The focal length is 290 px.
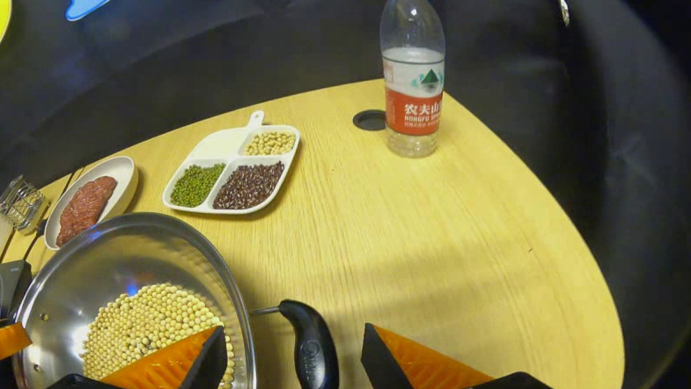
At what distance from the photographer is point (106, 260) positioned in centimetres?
19.7

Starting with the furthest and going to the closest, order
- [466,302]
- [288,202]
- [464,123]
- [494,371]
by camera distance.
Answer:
1. [464,123]
2. [288,202]
3. [466,302]
4. [494,371]

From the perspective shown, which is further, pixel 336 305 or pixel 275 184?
pixel 275 184

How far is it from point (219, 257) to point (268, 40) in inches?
17.18

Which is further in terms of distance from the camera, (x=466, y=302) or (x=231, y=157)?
(x=231, y=157)

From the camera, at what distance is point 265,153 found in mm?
339

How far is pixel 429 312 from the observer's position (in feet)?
0.62

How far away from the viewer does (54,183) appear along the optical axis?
425 mm

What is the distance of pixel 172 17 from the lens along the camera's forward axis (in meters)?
0.32

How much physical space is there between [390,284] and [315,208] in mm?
115

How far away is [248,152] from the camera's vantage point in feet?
1.13

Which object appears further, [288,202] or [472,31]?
[472,31]

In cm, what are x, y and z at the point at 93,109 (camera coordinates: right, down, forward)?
(-49.3, -21.6, 37.9)

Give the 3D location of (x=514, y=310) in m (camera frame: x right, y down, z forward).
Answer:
(0.139, 0.097, 0.178)

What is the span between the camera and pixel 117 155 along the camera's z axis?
0.45 meters

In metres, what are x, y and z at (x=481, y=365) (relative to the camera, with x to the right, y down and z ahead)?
(0.105, 0.132, 0.151)

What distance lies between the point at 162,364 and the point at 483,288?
221 millimetres

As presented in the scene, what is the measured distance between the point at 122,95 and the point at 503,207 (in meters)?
0.64

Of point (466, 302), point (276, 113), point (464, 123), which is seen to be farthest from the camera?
point (276, 113)

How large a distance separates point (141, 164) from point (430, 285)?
489 mm

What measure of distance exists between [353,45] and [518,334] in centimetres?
52.4

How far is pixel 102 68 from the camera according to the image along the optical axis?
333 millimetres

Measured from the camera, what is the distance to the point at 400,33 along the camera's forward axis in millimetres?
218
